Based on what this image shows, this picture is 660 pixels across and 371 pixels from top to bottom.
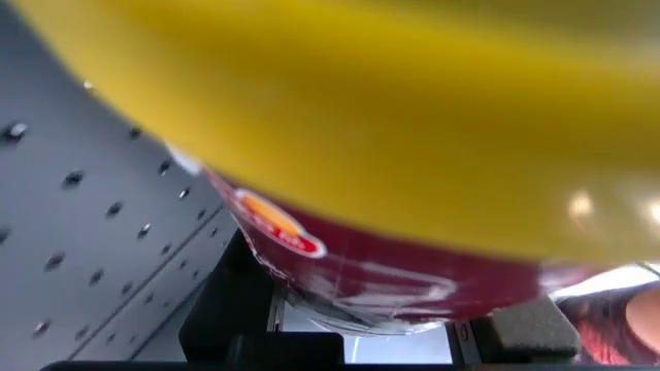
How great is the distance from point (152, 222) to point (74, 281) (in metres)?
0.034

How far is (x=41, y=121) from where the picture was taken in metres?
0.086

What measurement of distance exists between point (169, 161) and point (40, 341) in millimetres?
83

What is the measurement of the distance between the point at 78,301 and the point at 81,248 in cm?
2.9

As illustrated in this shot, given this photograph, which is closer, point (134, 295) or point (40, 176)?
point (40, 176)

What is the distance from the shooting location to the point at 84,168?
0.341 ft

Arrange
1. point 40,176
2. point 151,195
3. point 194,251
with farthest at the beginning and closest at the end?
point 194,251
point 151,195
point 40,176

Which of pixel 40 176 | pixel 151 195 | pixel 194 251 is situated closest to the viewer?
pixel 40 176

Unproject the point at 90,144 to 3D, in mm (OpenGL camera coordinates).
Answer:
(-71, 13, -100)

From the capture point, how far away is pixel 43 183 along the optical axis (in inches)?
3.81

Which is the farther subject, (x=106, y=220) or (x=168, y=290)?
(x=168, y=290)

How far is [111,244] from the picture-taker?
0.434 feet

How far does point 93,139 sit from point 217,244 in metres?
0.118

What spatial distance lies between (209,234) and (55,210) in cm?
9.1

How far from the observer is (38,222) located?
0.335 feet

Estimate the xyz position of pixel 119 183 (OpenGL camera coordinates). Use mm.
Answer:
(-73, 2, -118)

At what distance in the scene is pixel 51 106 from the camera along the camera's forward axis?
0.280ft

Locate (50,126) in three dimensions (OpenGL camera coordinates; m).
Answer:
(-0.073, 0.016, -0.088)

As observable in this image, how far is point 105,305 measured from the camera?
0.492ft

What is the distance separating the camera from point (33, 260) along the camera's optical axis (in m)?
0.108

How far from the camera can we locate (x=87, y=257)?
125mm
